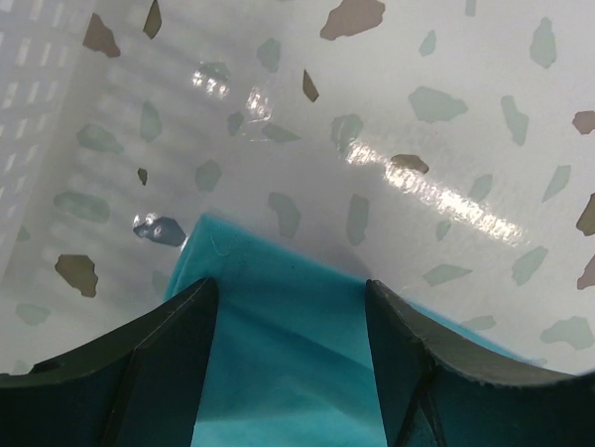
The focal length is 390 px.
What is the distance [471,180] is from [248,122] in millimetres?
84

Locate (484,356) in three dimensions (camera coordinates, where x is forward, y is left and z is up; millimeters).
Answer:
(77, -38, -27)

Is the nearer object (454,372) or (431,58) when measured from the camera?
(454,372)

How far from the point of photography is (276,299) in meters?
0.152

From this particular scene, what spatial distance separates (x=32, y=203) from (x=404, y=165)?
14.1 cm

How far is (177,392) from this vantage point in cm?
10.3

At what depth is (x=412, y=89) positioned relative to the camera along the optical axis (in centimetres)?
13.4

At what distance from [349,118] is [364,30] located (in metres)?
0.030

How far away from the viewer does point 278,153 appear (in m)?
0.141

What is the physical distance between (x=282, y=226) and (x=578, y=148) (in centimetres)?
11.3

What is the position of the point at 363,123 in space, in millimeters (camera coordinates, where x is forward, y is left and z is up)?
(137, -24, 36)

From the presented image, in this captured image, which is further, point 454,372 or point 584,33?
point 584,33

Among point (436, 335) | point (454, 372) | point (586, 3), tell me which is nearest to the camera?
point (454, 372)

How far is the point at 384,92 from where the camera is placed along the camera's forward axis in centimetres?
13.5

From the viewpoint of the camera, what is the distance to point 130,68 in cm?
13.6

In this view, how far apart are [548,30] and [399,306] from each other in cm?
10.7

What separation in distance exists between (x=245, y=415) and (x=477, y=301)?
0.347 feet

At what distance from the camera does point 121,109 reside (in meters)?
0.140

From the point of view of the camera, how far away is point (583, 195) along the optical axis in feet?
0.459

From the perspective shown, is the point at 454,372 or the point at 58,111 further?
the point at 58,111

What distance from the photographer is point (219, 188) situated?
0.145 meters

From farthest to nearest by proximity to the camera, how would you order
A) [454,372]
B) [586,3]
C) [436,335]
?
[586,3] > [436,335] > [454,372]

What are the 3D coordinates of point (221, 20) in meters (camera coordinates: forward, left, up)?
(0.131, 0.026, 0.069)
